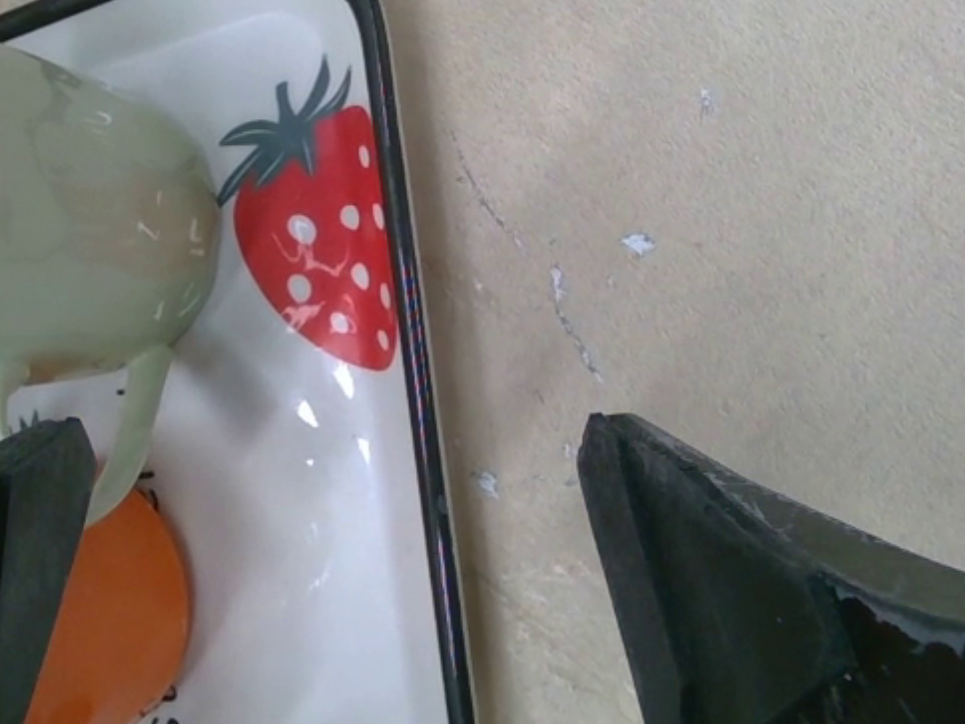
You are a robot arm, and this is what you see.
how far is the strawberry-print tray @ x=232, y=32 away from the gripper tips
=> 14.8 centimeters
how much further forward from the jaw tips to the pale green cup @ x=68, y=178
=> 6.6 centimeters
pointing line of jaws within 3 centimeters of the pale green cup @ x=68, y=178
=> no
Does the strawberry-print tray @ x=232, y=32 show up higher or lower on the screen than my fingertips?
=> higher
